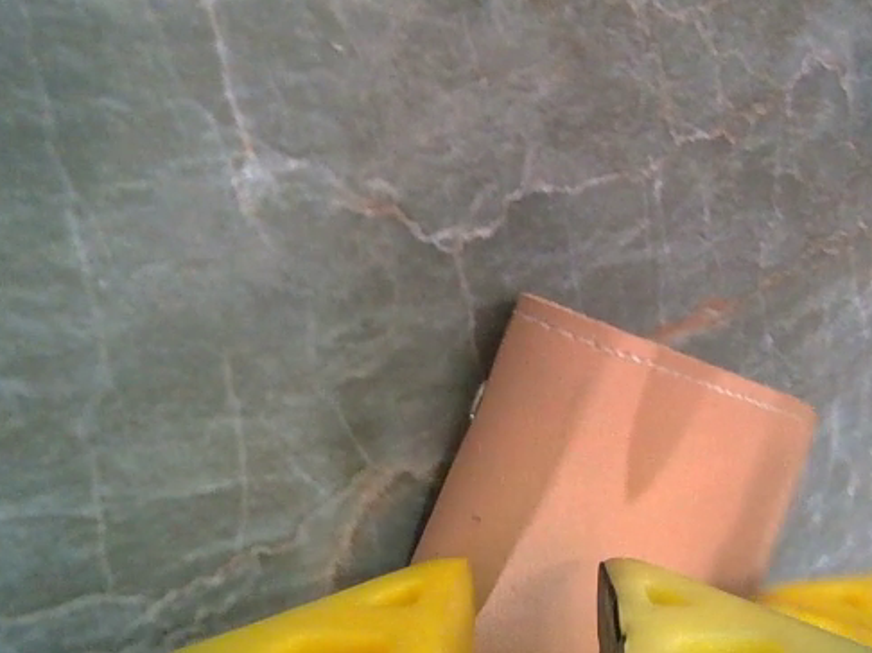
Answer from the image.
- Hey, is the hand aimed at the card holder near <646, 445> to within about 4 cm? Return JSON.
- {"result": true}
